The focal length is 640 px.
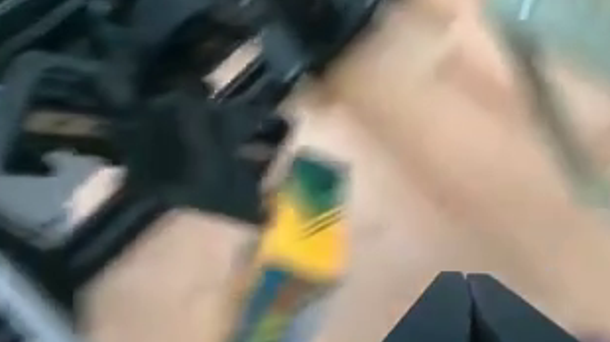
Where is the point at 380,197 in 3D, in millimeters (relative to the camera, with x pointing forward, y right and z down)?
(487, 59, 20)

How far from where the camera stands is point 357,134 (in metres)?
0.551

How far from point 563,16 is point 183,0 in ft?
0.661

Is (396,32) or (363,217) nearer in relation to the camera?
(363,217)

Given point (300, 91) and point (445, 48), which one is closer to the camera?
point (445, 48)

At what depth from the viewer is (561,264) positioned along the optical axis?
354mm

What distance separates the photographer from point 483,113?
46.9 centimetres

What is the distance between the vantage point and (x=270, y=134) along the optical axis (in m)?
0.422

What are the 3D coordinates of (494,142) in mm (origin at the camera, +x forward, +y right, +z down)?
(444, 136, -21)

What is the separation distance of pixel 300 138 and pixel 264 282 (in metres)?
0.367

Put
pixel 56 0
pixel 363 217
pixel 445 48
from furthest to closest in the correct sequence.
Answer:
1. pixel 445 48
2. pixel 363 217
3. pixel 56 0

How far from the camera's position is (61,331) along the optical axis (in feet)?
2.032

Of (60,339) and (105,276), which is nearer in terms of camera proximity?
(60,339)

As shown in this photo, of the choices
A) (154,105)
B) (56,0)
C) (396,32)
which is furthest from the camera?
(396,32)

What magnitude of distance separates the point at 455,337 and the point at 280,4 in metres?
0.565

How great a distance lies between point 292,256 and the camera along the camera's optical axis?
246mm

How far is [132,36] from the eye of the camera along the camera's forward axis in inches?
14.33

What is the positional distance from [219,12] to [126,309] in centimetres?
34.8

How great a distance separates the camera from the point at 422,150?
19.23 inches

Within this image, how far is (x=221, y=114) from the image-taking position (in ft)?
1.196

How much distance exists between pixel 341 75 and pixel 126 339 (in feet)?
1.005

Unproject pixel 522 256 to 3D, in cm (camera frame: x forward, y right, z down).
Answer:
(37.6, 13.4, 5.3)

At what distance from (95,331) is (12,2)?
357mm
